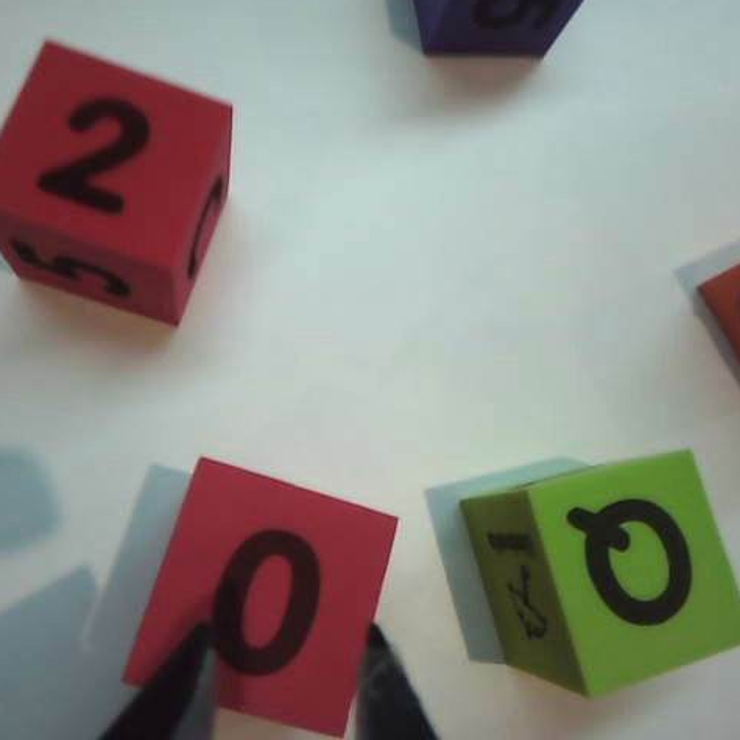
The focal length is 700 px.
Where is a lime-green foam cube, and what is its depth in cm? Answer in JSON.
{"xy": [609, 580], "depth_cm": 17.8}
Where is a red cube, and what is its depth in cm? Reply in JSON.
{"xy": [97, 193], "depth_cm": 17.5}
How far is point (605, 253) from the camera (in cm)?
26.2
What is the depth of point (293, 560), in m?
0.163
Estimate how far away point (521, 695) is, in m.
0.217
